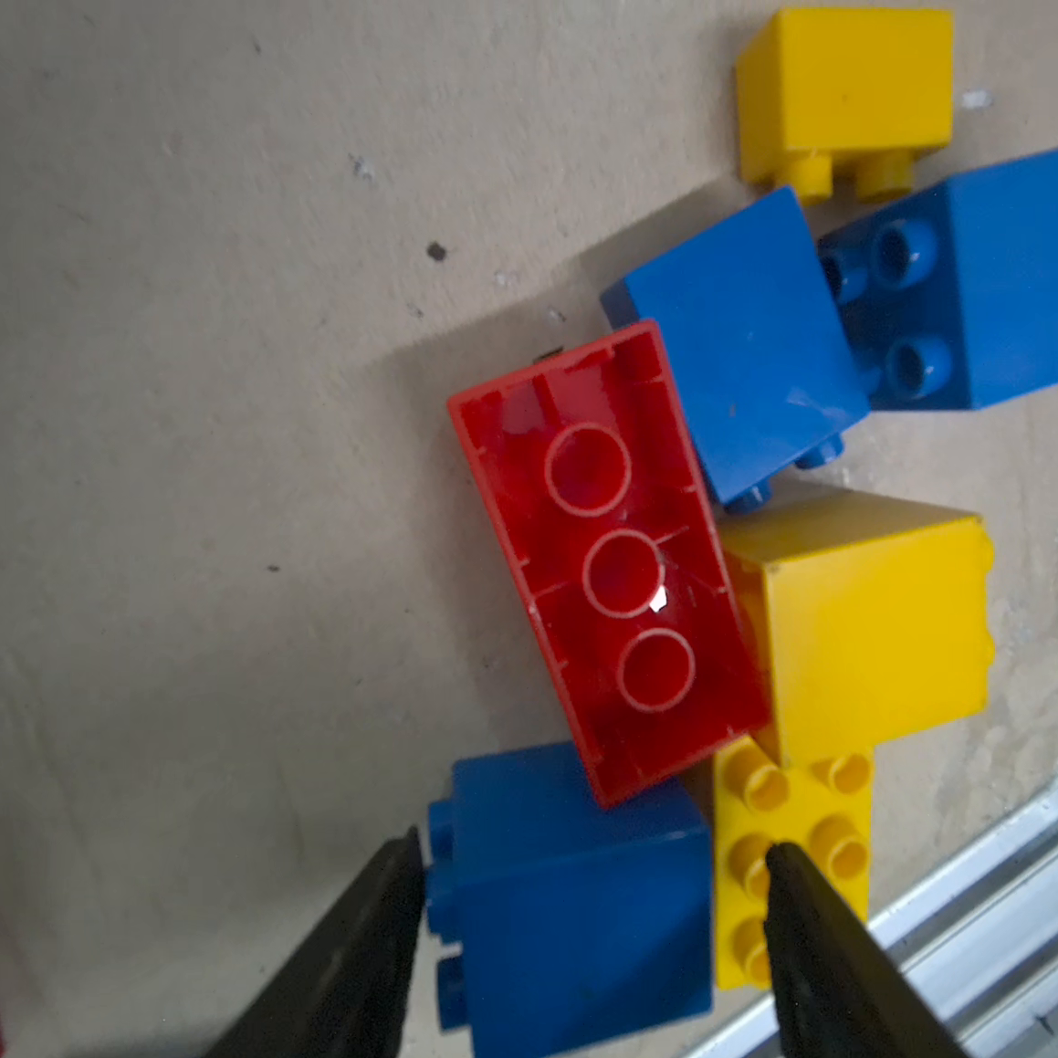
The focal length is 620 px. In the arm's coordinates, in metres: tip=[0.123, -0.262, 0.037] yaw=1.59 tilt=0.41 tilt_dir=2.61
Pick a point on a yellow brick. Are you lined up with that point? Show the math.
Yellow brick: at (842, 74)
Where the gripper would land: (591, 885)
Gap right in the picture ~ 0.042 m
Gap up in the picture ~ 0.116 m
Picture right, in the arm's axes = (cos(yaw), sin(yaw)) = (cos(1.59), sin(1.59)) = (-0.019, 1.000)
Picture up, in the arm's axes = (-sin(yaw), cos(yaw)) = (-1.000, -0.019)
Move = gap right * picture right + gap up * picture up = 0.042 * (-0.019, 1.000) + 0.116 * (-1.000, -0.019) = (-0.117, 0.040) m
Goal = tip + move = (0.123, -0.262) + (-0.117, 0.040) = (0.006, -0.222) m
Length of the move = sqrt((-0.117)**2 + 0.040**2) = 0.124 m
Lined up (within 0.02 m)? 0.124 >= 0.02, so no
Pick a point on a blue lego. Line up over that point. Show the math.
Blue lego: at (568, 892)
Where the gripper would land: (591, 885)
Gap right in the picture ~ -0.004 m
Gap up in the picture ~ 0.001 m
Picture right, in the arm's axes = (cos(yaw), sin(yaw)) = (cos(1.59), sin(1.59)) = (-0.019, 1.000)
Picture up, in the arm's axes = (-sin(yaw), cos(yaw)) = (-1.000, -0.019)
Move = gap right * picture right + gap up * picture up = -0.004 * (-0.019, 1.000) + 0.001 * (-1.000, -0.019) = (-0.001, -0.004) m
Goal = tip + move = (0.123, -0.262) + (-0.001, -0.004) = (0.122, -0.266) m
Length of the move = sqrt((-0.001)**2 + (-0.004)**2) = 0.004 m
Lined up already (within 0.02 m)? 0.004 < 0.02, so yes
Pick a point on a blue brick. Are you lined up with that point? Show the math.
Blue brick: at (738, 302)
Where the gripper would land: (591, 885)
Gap right in the picture ~ 0.027 m
Gap up in the picture ~ 0.084 m
Picture right, in the arm's axes = (cos(yaw), sin(yaw)) = (cos(1.59), sin(1.59)) = (-0.019, 1.000)
Picture up, in the arm's axes = (-sin(yaw), cos(yaw)) = (-1.000, -0.019)
Move = gap right * picture right + gap up * picture up = 0.027 * (-0.019, 1.000) + 0.084 * (-1.000, -0.019) = (-0.085, 0.025) m
Goal = tip + move = (0.123, -0.262) + (-0.085, 0.025) = (0.038, -0.237) m
Length of the move = sqrt((-0.085)**2 + 0.025**2) = 0.089 m
Lined up (within 0.02 m)? 0.089 >= 0.02, so no
